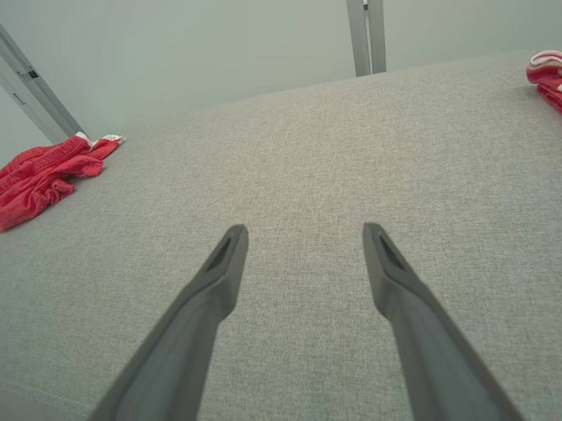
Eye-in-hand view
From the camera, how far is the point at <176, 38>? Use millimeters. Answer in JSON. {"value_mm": 766}
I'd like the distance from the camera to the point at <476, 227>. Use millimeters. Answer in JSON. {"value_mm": 191}
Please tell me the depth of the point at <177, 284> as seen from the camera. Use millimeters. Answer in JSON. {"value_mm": 244}
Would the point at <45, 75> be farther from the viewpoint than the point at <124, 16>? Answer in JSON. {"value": true}
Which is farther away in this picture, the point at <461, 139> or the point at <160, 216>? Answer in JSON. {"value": "point at <160, 216>"}
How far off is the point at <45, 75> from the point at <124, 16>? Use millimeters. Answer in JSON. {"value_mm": 396}
